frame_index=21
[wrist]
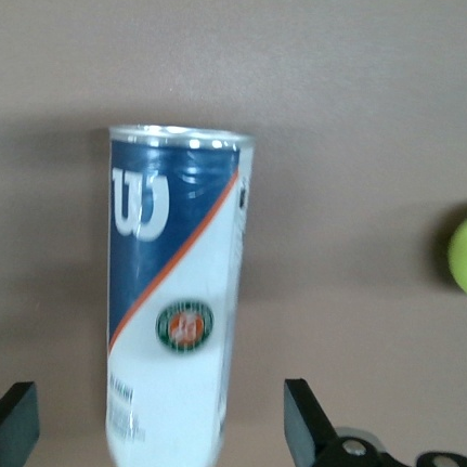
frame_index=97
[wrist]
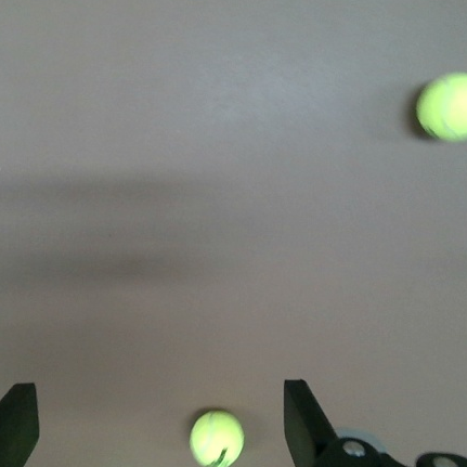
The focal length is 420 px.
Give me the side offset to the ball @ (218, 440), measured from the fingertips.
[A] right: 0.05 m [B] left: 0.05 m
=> [A]
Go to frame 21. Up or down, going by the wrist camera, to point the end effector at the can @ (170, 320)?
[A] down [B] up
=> [B]
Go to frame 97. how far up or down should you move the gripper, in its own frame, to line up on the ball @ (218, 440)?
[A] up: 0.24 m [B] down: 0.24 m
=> [B]
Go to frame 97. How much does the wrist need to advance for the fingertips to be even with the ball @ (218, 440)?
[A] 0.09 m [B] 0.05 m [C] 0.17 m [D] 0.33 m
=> [D]
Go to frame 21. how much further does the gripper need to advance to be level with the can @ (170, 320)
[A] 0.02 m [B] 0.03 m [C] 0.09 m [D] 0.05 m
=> [D]
